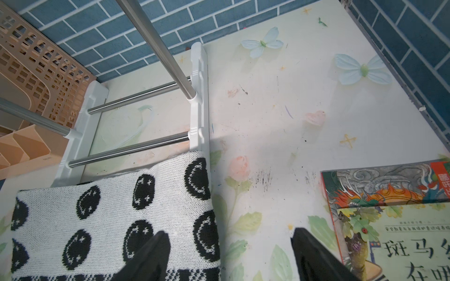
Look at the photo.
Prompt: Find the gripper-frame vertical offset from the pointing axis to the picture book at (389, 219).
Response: Down by 10.1 cm

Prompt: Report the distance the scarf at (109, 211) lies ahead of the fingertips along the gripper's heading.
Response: 15.9 cm

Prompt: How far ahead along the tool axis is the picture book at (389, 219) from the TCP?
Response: 9.5 cm

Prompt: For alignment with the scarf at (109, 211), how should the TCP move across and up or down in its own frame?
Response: Left by 23.3 cm / down by 16.1 cm

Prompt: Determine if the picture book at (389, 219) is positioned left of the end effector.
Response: No

